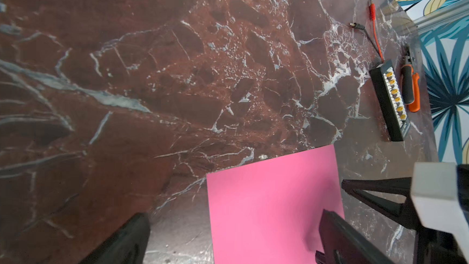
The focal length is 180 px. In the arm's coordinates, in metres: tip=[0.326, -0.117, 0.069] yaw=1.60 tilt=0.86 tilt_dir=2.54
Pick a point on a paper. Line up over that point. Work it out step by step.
Paper: at (270, 197)
Where the gripper would land: (194, 198)
Gap right in the image ~ 0.079 m
Gap up in the image ~ -0.008 m
Image right, in the arm's axes = (cos(yaw), sin(yaw)) = (cos(1.60), sin(1.60)) = (-0.029, 1.000)
Image up, in the arm's axes = (-sin(yaw), cos(yaw)) = (-1.000, -0.029)
Move = gap right * image right + gap up * image up = 0.079 * (-0.029, 1.000) + (-0.008) * (-1.000, -0.029) = (0.006, 0.079) m
New position = tip + move = (0.326, -0.117) + (0.006, 0.079) = (0.332, -0.038) m
Distance to move = sqrt(0.006**2 + 0.079**2) = 0.079 m
Lined up to begin with (within 0.02 m)? 0.079 >= 0.02, so no
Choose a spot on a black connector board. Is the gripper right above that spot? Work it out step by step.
Black connector board: at (385, 82)
Where the gripper would land: (194, 198)
Gap right in the image ~ 0.355 m
Gap up in the image ~ 0.151 m
Image right, in the arm's axes = (cos(yaw), sin(yaw)) = (cos(1.60), sin(1.60)) = (-0.029, 1.000)
Image up, in the arm's axes = (-sin(yaw), cos(yaw)) = (-1.000, -0.029)
Move = gap right * image right + gap up * image up = 0.355 * (-0.029, 1.000) + 0.151 * (-1.000, -0.029) = (-0.161, 0.351) m
New position = tip + move = (0.326, -0.117) + (-0.161, 0.351) = (0.165, 0.234) m
Distance to move = sqrt((-0.161)**2 + 0.351**2) = 0.386 m
Lined up (within 0.02 m)? 0.386 >= 0.02, so no
